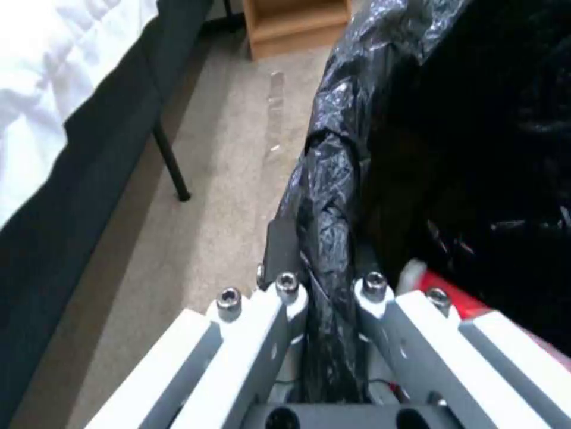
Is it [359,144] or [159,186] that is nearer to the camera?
[359,144]

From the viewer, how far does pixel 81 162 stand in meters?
0.364

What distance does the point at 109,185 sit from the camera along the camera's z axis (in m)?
0.418

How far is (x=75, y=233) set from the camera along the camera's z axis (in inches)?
13.71

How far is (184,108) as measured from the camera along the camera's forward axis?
1026mm

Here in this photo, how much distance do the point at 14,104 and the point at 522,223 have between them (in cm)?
38.3

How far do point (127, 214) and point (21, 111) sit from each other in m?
0.530

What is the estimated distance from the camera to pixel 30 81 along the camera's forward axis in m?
0.242

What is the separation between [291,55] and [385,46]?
111.5 cm

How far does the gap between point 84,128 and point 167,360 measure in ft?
1.295

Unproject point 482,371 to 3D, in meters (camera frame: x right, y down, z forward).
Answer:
(0.042, 0.025, 0.062)

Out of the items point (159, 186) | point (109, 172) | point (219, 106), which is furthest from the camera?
point (219, 106)

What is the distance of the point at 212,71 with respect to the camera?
1190mm

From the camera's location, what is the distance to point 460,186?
0.659 feet

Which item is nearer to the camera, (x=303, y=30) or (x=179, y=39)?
(x=179, y=39)

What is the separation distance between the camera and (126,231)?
0.696 metres

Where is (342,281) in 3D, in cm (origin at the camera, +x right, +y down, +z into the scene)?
(1.8, 1.6, 9.4)

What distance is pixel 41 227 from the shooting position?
30.2 cm

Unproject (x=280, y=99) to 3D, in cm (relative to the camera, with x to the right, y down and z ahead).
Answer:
(-1.5, -28.3, 95.9)

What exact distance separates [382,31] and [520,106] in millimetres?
115

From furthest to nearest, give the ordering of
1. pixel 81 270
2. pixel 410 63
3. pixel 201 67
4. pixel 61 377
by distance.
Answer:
1. pixel 201 67
2. pixel 61 377
3. pixel 81 270
4. pixel 410 63

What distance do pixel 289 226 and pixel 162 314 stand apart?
20.00 inches
